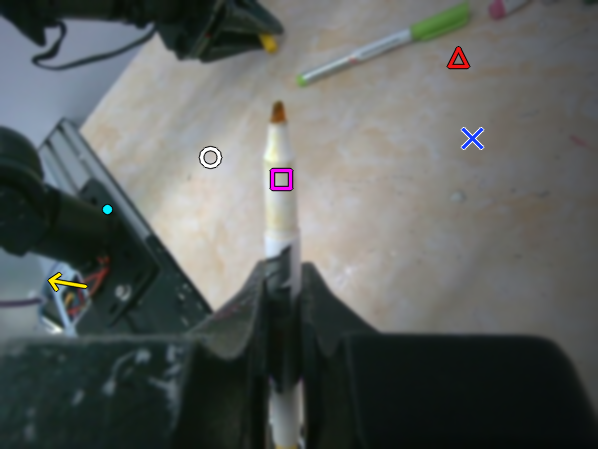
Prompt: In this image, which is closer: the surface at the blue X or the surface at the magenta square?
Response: the surface at the magenta square

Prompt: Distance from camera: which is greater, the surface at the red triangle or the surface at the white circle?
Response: the surface at the white circle

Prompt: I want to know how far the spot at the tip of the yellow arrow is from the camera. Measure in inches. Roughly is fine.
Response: 16 inches

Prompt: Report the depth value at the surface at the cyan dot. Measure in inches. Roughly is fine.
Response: 15 inches

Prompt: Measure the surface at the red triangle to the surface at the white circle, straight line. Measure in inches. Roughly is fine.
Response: 9 inches

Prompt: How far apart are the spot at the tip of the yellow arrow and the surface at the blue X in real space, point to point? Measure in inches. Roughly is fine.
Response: 17 inches

